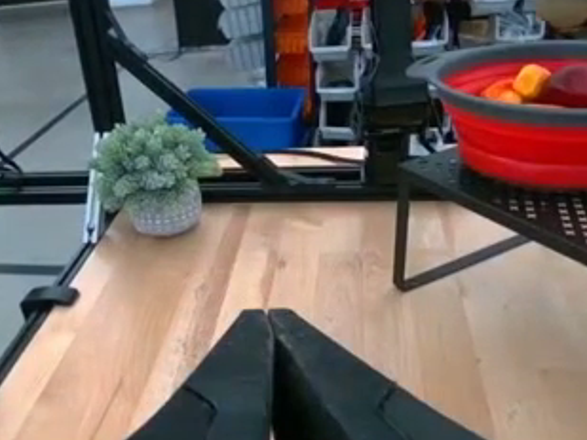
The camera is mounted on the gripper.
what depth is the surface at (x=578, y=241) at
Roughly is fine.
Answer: That's 45cm.
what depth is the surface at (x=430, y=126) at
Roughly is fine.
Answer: That's 83cm.
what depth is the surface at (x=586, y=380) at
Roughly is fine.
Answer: That's 52cm.
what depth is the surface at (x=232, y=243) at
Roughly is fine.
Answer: That's 74cm.
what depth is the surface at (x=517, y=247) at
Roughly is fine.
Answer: That's 71cm.
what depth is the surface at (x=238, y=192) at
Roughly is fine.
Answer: That's 83cm.
